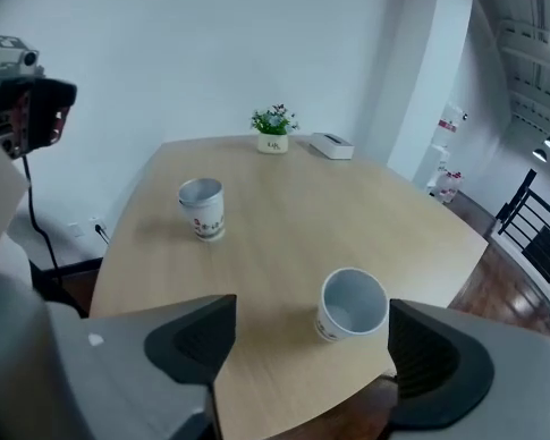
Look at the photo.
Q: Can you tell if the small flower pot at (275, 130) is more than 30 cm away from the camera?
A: yes
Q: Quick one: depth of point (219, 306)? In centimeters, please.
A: The camera is 7.4 cm from point (219, 306).
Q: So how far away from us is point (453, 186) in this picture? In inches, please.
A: Close to 60.5 in.
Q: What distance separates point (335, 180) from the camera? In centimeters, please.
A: Point (335, 180) sits about 52.5 cm away.
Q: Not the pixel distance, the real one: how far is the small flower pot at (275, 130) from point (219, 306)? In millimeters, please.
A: About 633 mm.
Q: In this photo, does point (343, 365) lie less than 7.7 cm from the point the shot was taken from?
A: no
